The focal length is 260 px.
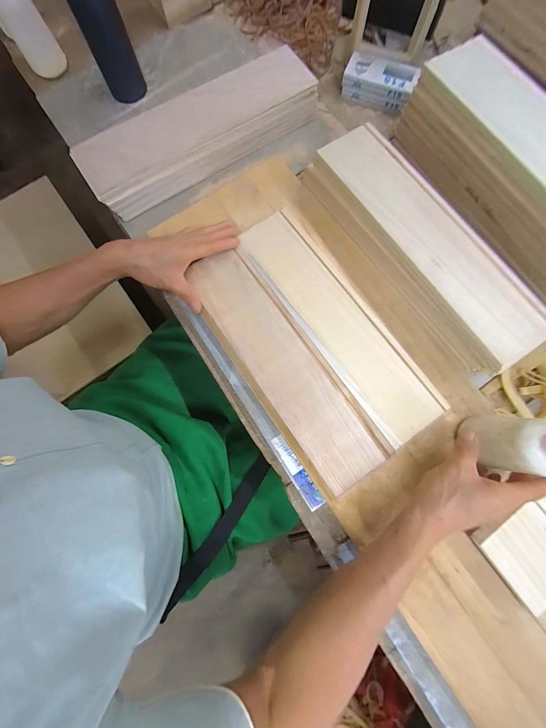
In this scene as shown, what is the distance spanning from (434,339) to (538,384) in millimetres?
154

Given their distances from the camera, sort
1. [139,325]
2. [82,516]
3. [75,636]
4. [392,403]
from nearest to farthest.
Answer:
1. [75,636]
2. [82,516]
3. [392,403]
4. [139,325]

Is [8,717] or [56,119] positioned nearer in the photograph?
[8,717]

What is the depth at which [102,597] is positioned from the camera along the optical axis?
17.9 centimetres

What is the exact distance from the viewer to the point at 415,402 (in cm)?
33.7

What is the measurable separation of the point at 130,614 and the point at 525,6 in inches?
35.81

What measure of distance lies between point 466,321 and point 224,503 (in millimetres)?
400

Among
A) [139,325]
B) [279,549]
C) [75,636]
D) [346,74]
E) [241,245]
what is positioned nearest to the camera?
[75,636]

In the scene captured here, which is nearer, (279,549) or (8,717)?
(8,717)

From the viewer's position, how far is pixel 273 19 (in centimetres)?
49.1

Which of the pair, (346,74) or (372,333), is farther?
(346,74)

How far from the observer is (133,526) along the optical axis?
8.28 inches

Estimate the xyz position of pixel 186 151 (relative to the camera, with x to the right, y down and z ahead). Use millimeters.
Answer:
(-127, -315, 383)

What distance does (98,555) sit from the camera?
0.187 metres

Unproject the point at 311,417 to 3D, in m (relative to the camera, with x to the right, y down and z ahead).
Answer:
(0.050, 0.069, 0.336)

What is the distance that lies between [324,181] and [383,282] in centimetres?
17.3

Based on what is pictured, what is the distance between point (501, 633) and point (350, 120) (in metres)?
0.775

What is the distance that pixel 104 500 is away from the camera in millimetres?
206

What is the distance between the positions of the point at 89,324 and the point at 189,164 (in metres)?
0.454

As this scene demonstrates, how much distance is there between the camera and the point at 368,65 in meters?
0.437

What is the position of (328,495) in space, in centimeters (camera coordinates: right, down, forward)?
(7.0, 16.5, 32.6)

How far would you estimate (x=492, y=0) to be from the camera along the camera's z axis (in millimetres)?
419

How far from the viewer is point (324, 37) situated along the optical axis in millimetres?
490
